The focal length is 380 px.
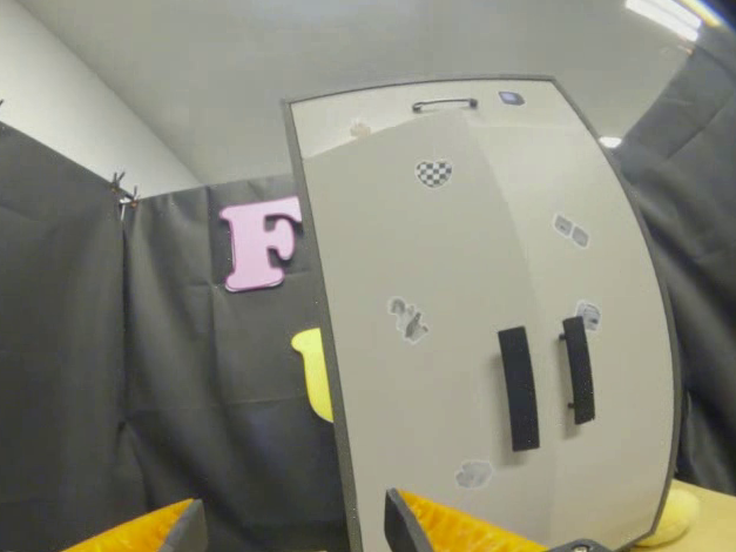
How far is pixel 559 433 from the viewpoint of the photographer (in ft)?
1.382

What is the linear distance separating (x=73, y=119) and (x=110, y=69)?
2.269 ft

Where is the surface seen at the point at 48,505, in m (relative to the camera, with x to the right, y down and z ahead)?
(-0.620, 0.530, 0.409)

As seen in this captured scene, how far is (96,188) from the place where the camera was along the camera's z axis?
3.238 feet

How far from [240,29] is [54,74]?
1133mm

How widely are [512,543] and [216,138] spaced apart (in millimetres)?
3211

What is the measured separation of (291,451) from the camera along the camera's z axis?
2.730 feet

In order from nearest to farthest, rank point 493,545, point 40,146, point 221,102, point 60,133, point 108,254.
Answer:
1. point 493,545
2. point 40,146
3. point 108,254
4. point 60,133
5. point 221,102

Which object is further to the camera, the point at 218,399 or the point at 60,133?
the point at 60,133

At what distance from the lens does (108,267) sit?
0.946m

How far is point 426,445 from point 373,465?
0.254ft

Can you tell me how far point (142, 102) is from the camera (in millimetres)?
2103

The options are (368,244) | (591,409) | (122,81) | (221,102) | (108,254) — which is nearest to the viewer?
(591,409)

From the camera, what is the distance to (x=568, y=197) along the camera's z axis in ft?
1.746

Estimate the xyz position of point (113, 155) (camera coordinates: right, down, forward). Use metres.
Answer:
(-1.446, -0.872, 1.752)

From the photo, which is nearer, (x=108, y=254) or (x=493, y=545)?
(x=493, y=545)

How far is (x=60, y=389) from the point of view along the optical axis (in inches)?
23.66

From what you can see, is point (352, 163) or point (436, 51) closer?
point (352, 163)

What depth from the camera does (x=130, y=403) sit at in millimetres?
813

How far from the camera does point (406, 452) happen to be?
0.444 metres

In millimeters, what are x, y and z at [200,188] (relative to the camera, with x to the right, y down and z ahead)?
(-570, -363, 1190)

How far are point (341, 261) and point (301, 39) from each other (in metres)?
2.189

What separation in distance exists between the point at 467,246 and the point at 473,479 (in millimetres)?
358
